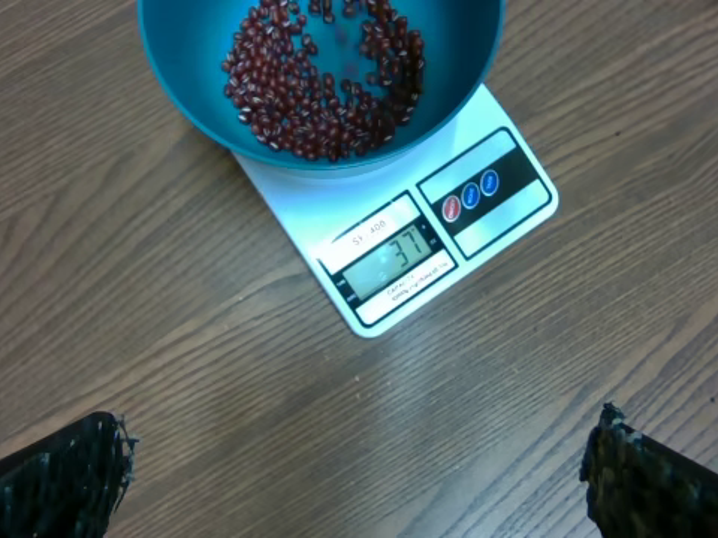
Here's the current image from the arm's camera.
The distance from the spot at (x=201, y=277) to the flat white scale near (x=404, y=247) is 5.0 in.
The flat white scale near (x=404, y=247) appears at a camera distance of 11.4 in.
The scene depth at the spot at (x=543, y=395) is 11.7 in.
